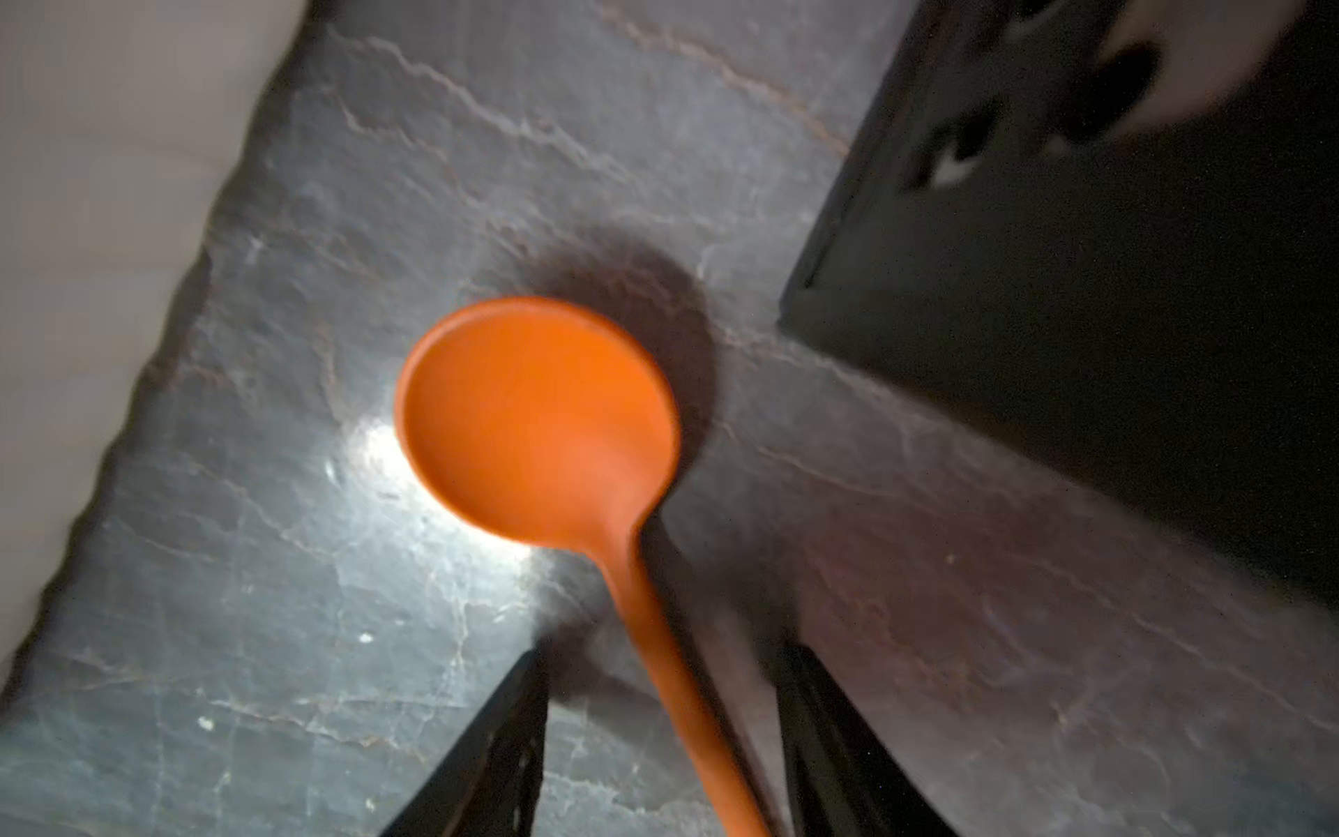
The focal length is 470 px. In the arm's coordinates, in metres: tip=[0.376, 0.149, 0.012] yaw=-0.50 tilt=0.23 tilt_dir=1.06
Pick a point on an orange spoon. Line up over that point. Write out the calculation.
Orange spoon: at (537, 416)
Where the gripper would land: (664, 680)
Gap right in the picture ~ -0.022 m
Gap up in the picture ~ 0.052 m
Picture right, in the arm's axes = (cos(yaw), sin(yaw)) = (cos(-0.50), sin(-0.50)) = (0.878, -0.479)
Picture up, in the arm's axes = (-sin(yaw), cos(yaw)) = (0.479, 0.878)
Move = gap right * picture right + gap up * picture up = -0.022 * (0.878, -0.479) + 0.052 * (0.479, 0.878) = (0.006, 0.056) m
Target = tip + move = (0.376, 0.149) + (0.006, 0.056) = (0.382, 0.205) m
Length of the move = sqrt(0.006**2 + 0.056**2) = 0.056 m
Lined up to begin with (within 0.02 m)? 0.056 >= 0.02, so no
